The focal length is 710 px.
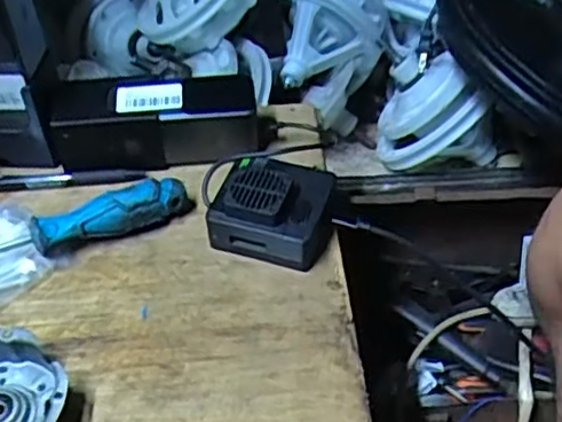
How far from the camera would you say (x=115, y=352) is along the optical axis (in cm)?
45.4

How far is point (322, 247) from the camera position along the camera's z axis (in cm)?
50.4

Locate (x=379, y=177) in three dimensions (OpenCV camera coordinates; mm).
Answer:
(105, -36, 757)

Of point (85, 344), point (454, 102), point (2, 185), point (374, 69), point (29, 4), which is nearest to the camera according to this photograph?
point (85, 344)

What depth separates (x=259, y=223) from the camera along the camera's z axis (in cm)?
47.7

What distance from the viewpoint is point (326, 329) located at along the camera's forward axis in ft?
1.525

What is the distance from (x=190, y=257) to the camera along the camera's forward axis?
0.506m

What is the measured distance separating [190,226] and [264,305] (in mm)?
87

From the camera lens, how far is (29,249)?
1.622 ft

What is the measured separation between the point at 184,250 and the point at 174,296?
0.040 m

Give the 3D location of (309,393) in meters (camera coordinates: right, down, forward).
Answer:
(0.017, 0.112, 0.434)

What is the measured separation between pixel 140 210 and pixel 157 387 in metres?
0.128

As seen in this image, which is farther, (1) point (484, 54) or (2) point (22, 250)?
(1) point (484, 54)

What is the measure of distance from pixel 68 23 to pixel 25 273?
42.2 centimetres

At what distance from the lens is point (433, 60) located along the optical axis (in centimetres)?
73.5

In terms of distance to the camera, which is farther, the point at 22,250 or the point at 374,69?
the point at 374,69

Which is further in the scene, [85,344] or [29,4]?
[29,4]

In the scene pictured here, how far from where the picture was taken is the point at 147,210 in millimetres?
502

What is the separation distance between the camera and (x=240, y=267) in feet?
1.639

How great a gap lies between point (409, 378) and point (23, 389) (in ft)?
1.232

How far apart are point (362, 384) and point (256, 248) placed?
0.386 ft

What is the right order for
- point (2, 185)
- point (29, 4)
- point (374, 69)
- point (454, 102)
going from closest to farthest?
1. point (29, 4)
2. point (2, 185)
3. point (454, 102)
4. point (374, 69)

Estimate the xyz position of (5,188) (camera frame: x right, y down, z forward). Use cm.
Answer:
(-21.5, -1.7, 55.2)
